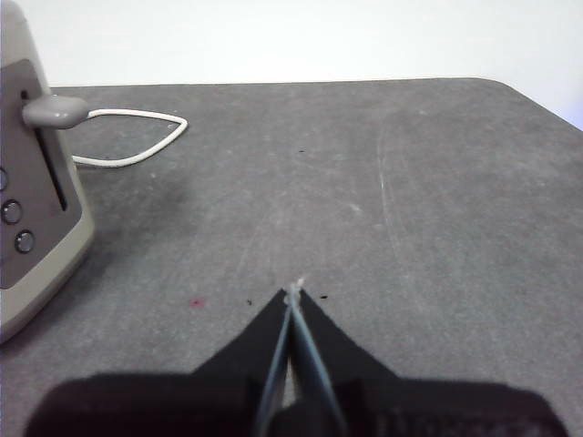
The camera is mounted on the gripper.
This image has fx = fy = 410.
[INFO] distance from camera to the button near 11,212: 0.227 metres
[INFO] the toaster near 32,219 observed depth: 0.243 metres
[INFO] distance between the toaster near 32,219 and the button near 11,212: 0.016 metres
